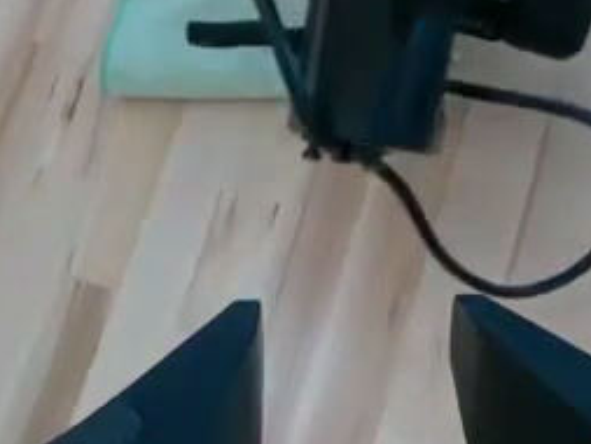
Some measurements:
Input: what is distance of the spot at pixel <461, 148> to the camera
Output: 43.7 cm
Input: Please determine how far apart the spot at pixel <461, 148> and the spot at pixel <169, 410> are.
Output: 38.6 cm
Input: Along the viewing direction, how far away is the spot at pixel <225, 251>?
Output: 45.6 cm
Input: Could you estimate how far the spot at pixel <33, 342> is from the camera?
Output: 47.0 cm
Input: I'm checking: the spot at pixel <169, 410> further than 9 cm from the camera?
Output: no
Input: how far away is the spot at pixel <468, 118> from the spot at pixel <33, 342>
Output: 29.8 cm
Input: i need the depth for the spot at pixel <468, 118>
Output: 44.1 cm
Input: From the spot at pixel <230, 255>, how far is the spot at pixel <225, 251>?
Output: 0.4 cm
